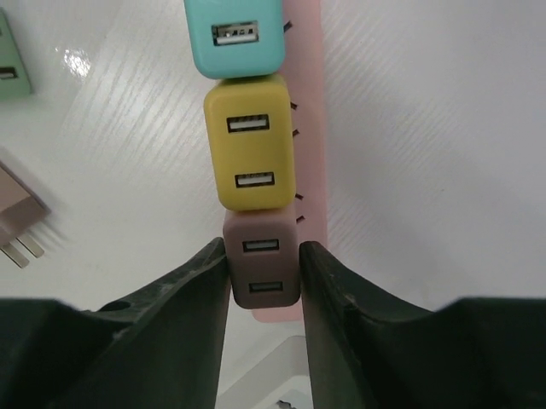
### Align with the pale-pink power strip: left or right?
right

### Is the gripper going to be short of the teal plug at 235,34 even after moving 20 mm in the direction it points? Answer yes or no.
No.

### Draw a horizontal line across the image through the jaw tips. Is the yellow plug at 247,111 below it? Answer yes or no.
No.

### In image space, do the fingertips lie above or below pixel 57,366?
Above.

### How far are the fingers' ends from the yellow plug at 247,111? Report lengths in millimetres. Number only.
69

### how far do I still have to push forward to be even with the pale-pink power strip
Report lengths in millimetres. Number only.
45

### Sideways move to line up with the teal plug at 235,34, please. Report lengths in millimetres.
7 to the left

